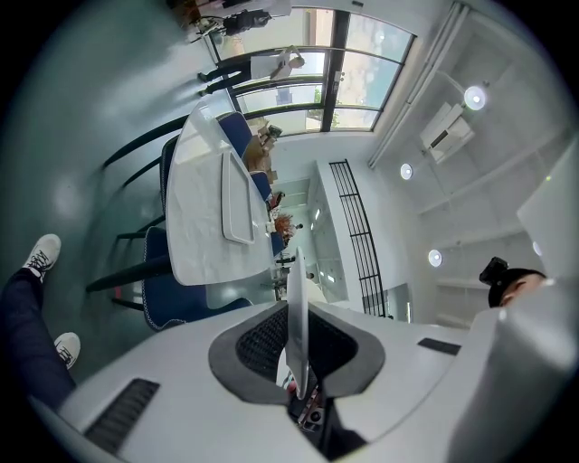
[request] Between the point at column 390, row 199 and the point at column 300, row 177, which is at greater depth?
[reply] The point at column 300, row 177, I'd say.
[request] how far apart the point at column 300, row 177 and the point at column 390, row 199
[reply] Looks like 3.66 m.
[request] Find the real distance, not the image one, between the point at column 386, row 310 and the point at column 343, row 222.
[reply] They're about 3.49 m apart.
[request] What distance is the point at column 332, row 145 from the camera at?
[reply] It's roughly 4.07 m from the lens.
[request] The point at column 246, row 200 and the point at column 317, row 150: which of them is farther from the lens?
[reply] I think the point at column 317, row 150.
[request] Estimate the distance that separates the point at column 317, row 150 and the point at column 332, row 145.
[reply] Approximately 0.56 m.
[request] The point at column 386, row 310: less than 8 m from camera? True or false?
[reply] True.
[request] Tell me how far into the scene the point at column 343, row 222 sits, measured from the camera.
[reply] 4.39 m, roughly.
